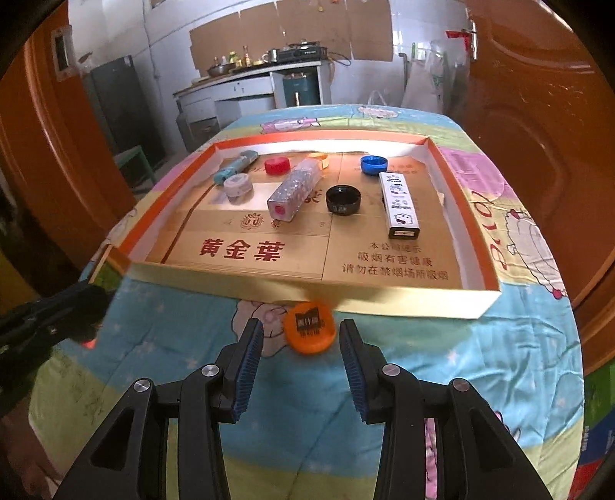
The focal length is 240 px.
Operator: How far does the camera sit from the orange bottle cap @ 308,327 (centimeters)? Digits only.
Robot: 13.0
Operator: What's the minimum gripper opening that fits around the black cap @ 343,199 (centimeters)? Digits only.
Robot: 3.0
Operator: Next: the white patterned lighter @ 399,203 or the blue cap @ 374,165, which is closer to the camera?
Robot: white patterned lighter
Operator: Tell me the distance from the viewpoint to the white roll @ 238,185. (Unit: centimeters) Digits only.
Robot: 22.7
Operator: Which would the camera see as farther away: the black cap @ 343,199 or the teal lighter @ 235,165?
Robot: teal lighter
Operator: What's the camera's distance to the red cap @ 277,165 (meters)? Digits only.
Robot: 0.258
